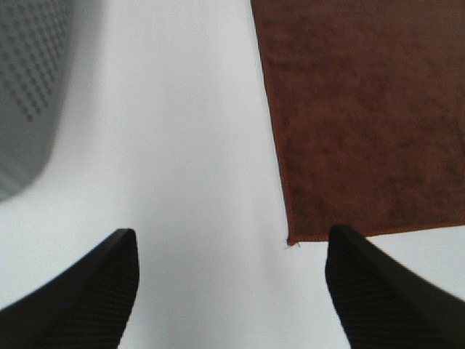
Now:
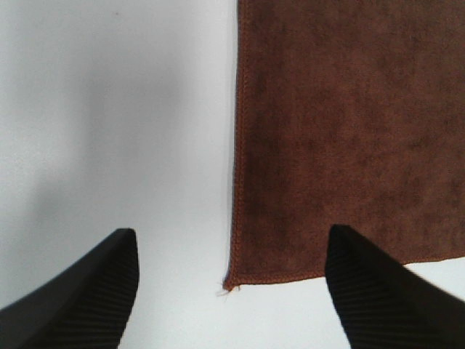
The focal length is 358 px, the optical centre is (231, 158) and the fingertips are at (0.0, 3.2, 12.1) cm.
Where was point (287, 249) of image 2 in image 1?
[327, 218]
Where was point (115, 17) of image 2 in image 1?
[203, 103]
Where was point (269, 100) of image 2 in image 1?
[293, 129]
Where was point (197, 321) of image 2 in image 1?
[273, 266]
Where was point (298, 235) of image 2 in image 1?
[333, 208]
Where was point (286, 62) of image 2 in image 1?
[298, 108]
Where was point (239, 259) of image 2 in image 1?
[294, 224]
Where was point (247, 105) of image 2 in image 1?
[279, 133]
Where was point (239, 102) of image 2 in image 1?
[274, 133]
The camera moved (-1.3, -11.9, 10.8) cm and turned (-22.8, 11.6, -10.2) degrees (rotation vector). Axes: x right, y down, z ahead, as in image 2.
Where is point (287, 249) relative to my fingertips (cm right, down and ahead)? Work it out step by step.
In image 1: (327, 218)
Lens distortion: small
Corrected for the turn = (327, 218) rotated by (22.8, -11.6, 10.2) degrees = (253, 84)
Disparity in y = 84 - 249 = -165 px
Pixels from centre = 84 - 158 = -74 px
Depth = (focal length * move down - pixels from centre * move ahead) / disparity = (358 * (-11.9) - (-74) * 10.8) / (-165) = (-4260.2 - (-799.2)) / (-165) = -3461 / (-165) = 21.0 cm
Right of the camera = (x - centre x) * depth / focal length = (287 - 231) * 21.0 / 358 = 3.3 cm
Down from the camera = (y - centre y) * depth / focal length = (249 - 158) * 21.0 / 358 = 5.3 cm
From the fingertips = (right, down, depth) - fingertips = (3.3, 5.3, 21.0) - (0.0, 3.2, 12.1) = (3.3, 2.1, 8.9) cm
Between the fingers? no
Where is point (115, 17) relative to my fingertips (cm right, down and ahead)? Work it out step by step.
In image 1: (203, 103)
Lens distortion: small
Corrected for the turn = (203, 103) rotated by (22.8, -11.6, 10.2) degrees = (143, -80)
Disparity in y = -80 - 17 = -97 px
Pixels from centre = -80 - 158 = -238 px
Depth = (focal length * move down - pixels from centre * move ahead) / disparity = (358 * (-11.9) - (-238) * 10.8) / (-97) = (-4260.2 - (-2570.4)) / (-97) = -1689.8 / (-97) = 17.4 cm
Right of the camera = (x - centre x) * depth / focal length = (115 - 231) * 17.4 / 358 = -5.6 cm
Down from the camera = (y - centre y) * depth / focal length = (17 - 158) * 17.4 / 358 = -6.9 cm
From the fingertips = (right, down, depth) - fingertips = (-5.6, -6.9, 17.4) - (0.0, 3.2, 12.1) = (-5.6, -10.1, 5.3) cm
Between the fingers? no
